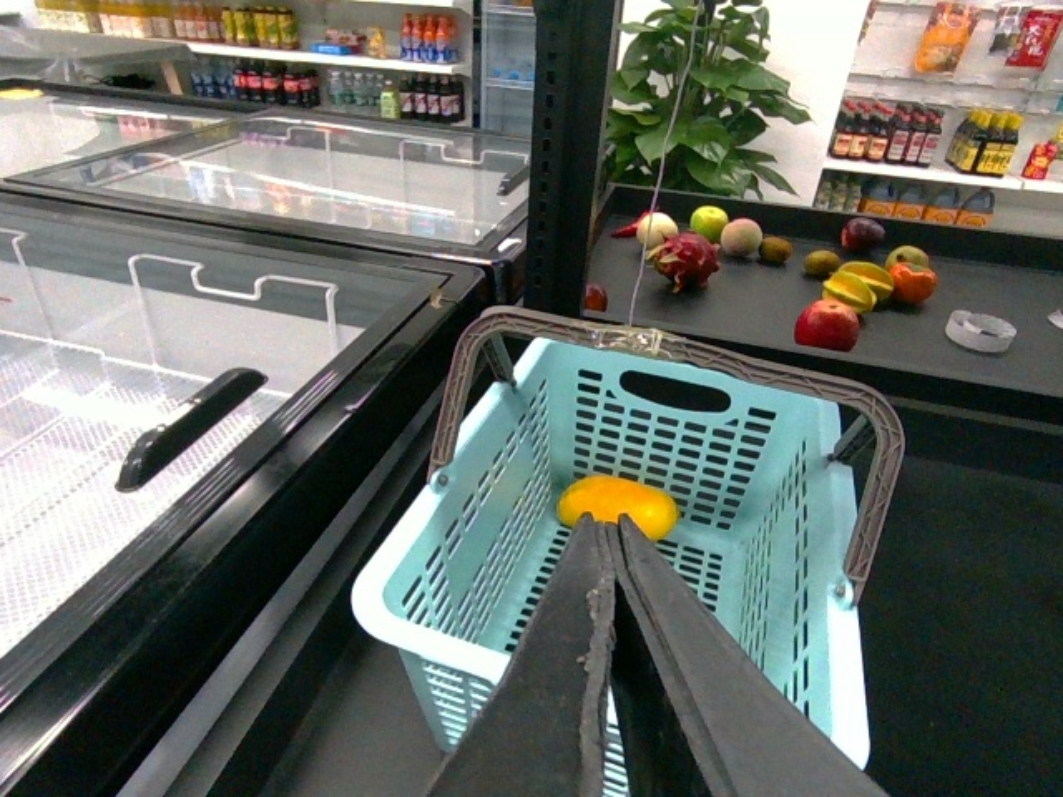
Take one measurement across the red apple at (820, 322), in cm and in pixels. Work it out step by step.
Actual size ≈ 9.2 cm
Edges: (797, 319), (858, 328)
Size in pixels = sqrt((858 - 797)^2 + (328 - 319)^2) = 62 px
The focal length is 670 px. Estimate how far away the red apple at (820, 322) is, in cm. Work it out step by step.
Distance = focal length * actual size / size in pixels = 670 * 9.2 / 62 = 99.4 cm
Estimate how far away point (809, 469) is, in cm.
54.3
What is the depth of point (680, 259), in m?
1.217
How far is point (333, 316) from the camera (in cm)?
91.9
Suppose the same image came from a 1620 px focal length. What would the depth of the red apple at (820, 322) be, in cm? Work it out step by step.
Distance = focal length * actual size / size in pixels = 1620 * 9.2 / 62 = 240.4 cm
